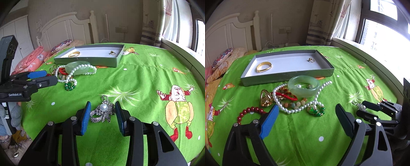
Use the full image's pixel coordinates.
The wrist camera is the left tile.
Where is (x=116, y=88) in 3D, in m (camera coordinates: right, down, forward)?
(0.029, 0.009, 0.165)

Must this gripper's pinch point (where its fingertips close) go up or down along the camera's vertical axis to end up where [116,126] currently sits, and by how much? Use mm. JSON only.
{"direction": "down", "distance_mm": 28}

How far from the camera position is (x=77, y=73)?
0.20m

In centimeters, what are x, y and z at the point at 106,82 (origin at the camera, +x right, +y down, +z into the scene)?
(0.8, -0.4, 18.5)

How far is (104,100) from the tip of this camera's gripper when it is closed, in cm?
1.1

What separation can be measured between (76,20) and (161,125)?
1.41 meters

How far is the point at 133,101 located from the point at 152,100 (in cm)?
3.9

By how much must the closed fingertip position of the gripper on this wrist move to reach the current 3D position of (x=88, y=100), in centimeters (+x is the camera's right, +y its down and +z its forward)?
(-3.1, -0.6, 2.2)

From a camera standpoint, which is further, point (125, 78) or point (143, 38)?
point (143, 38)

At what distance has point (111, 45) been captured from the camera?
0.35 m

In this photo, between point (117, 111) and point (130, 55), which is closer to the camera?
point (117, 111)

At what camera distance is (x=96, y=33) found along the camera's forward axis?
98.0 cm

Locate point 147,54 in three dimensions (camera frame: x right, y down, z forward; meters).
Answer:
(0.200, -0.136, 0.297)

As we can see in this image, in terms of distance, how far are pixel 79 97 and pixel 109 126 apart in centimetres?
8.6

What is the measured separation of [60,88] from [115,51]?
27.4cm

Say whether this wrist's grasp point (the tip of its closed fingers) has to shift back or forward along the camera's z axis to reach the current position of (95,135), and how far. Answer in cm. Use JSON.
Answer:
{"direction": "back", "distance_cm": 3.0}

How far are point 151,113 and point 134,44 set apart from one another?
463 mm

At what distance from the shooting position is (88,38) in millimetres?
1062

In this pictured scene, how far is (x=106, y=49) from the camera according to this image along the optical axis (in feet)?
1.20

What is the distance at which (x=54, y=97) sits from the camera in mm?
168

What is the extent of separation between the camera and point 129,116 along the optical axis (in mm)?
81

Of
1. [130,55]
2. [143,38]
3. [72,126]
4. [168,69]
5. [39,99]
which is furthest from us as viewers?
[143,38]

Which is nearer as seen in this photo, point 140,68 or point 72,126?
point 72,126

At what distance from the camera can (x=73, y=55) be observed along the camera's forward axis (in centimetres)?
36.6

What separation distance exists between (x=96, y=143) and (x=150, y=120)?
9.2 cm

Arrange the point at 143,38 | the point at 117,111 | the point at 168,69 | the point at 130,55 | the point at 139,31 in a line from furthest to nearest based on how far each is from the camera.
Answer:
the point at 139,31 → the point at 143,38 → the point at 130,55 → the point at 168,69 → the point at 117,111

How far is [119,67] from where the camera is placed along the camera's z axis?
0.23 metres
